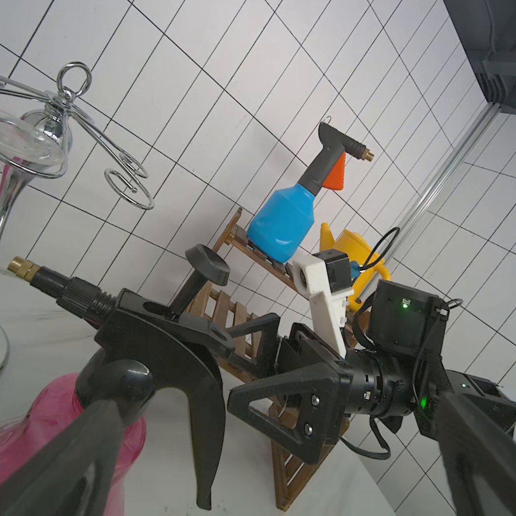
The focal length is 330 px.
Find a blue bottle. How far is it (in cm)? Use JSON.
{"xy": [282, 221], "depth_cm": 54.4}
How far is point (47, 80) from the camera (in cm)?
45.2
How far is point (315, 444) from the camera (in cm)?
21.4
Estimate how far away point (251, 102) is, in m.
0.636
